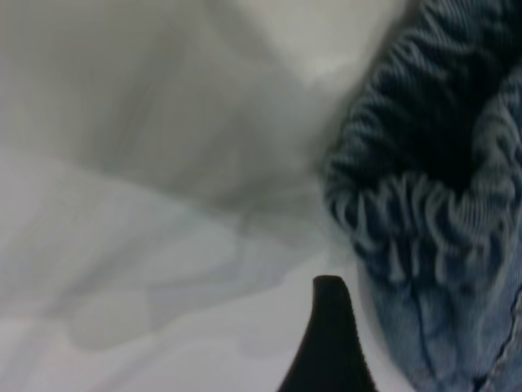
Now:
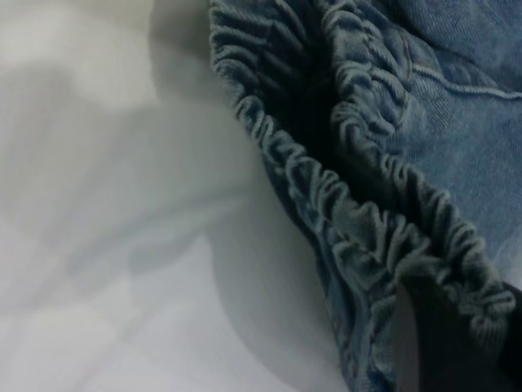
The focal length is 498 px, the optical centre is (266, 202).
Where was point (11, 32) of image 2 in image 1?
out of view
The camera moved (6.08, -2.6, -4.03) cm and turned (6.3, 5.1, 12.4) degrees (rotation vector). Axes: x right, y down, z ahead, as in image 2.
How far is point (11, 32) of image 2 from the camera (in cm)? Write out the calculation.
In image 1: out of view, so can't triangulate
Depth ≈ 15.6 cm
